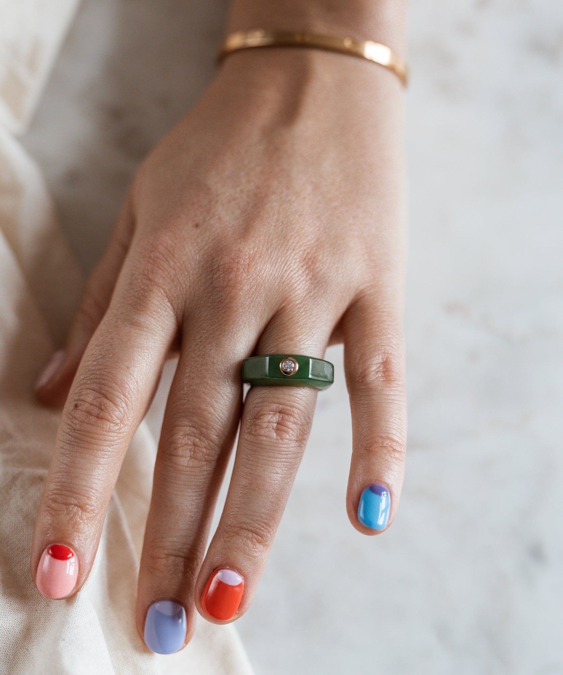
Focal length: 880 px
Which lies at the greater depth: the green jade ring or the gold bangle bracelet seen at (316, 43)?
a: the gold bangle bracelet b: the green jade ring
-> a
The gold bangle bracelet seen at (316, 43) — real length?
a: 60 millimeters b: 28 millimeters
-> a
The length of the green jade ring is what?
-> 24 millimeters.
